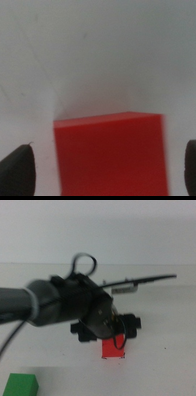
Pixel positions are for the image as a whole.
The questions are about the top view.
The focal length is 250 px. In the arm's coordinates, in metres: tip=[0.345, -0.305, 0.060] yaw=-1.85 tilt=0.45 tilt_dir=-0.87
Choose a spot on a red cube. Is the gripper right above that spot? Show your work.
Red cube: pixel (112, 155)
Where the gripper would land: (109, 162)
Error right in the image ≈ 0.002 m
Error up in the image ≈ 0.004 m
Image right, in the arm's axes = (cos(yaw), sin(yaw)) = (cos(-1.85), sin(-1.85)) = (-0.276, -0.961)
Image up, in the arm's axes = (-sin(yaw), cos(yaw)) = (0.961, -0.276)
Move = error right * image right + error up * image up = 0.002 * (-0.276, -0.961) + 0.004 * (0.961, -0.276) = (0.003, -0.003) m
Goal = tip + move = (0.345, -0.305) + (0.003, -0.003) = (0.348, -0.308) m
Length of the move = sqrt(0.003^2 + (-0.003)^2) = 0.004 m
Lined up (within 0.02 m)? 0.004 < 0.02, so yes
